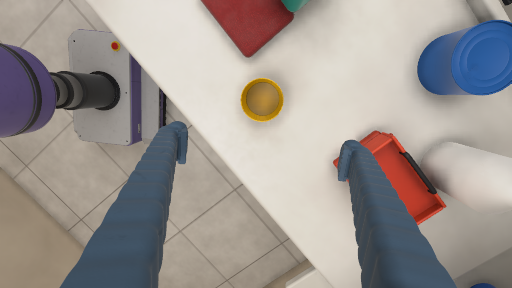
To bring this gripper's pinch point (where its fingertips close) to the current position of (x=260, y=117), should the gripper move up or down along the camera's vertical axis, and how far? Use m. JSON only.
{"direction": "up", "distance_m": 0.071}

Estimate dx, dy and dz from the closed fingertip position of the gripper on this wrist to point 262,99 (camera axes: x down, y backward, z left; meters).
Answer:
(-0.120, -0.299, -0.007)

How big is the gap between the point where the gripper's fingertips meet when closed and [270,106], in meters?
0.320

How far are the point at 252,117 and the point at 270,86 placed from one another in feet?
0.357

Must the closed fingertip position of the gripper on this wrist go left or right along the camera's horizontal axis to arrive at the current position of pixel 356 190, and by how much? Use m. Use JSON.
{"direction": "right", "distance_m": 0.067}

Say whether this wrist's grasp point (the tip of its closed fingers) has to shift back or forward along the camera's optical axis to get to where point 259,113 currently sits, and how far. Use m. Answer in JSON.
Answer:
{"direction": "forward", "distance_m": 0.307}

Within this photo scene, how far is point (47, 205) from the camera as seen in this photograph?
163.4 centimetres

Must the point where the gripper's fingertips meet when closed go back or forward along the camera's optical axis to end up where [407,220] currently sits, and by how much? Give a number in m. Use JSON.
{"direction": "back", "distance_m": 0.188}

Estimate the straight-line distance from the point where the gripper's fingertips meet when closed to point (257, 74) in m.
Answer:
0.342

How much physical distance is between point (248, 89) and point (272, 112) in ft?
0.278

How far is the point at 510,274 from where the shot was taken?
692 mm

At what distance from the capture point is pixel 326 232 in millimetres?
678

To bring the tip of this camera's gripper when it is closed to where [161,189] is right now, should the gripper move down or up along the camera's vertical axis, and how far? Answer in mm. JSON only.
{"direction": "down", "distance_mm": 18}

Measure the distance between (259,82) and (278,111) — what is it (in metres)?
0.109

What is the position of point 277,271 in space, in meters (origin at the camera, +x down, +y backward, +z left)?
(0.905, -1.664, -0.153)

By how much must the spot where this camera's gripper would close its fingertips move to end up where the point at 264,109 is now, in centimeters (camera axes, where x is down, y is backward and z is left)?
(-9.5, -30.4, -1.3)

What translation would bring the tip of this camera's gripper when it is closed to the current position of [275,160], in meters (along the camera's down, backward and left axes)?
(0.040, -0.336, -0.044)

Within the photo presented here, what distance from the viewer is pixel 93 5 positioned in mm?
576

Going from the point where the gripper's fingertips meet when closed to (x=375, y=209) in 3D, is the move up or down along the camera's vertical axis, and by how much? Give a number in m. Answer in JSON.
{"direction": "down", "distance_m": 0.029}

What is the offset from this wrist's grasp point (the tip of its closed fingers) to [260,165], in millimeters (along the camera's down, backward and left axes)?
(54, -341, -3)
